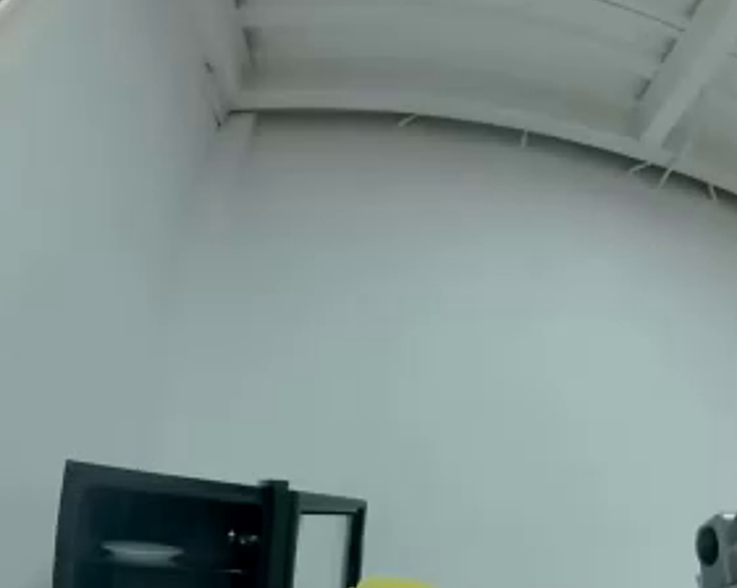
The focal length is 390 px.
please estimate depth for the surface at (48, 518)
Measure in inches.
Roughly 31.9 inches from the viewpoint.

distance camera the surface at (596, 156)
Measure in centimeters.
Its depth is about 193.9 centimeters.

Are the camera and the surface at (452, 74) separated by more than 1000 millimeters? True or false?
true

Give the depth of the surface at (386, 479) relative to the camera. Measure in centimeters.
About 122.0 centimeters.

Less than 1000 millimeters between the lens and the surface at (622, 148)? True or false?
false

